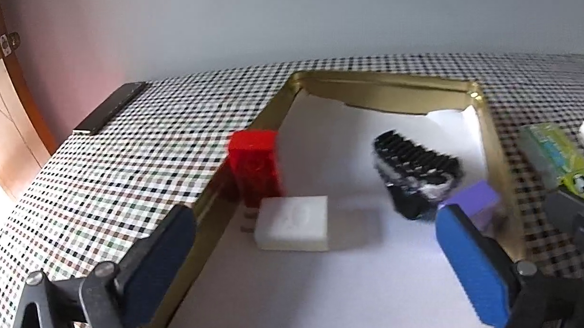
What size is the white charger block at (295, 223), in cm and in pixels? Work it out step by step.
True size ≈ 4.7 cm
Edges: (255, 224), (328, 223)
Size in pixels = √((328 − 255)² + (224 − 223)²) = 73 px
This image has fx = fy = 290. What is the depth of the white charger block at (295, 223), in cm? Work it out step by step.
Distance = focal length × true size ÷ size in pixels = 290 × 4.7 ÷ 73 = 18.7 cm
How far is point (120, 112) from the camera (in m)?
0.403
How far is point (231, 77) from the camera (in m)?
0.444
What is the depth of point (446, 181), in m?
0.162
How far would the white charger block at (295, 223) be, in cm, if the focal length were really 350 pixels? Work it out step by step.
Distance = focal length × true size ÷ size in pixels = 350 × 4.7 ÷ 73 = 22.5 cm
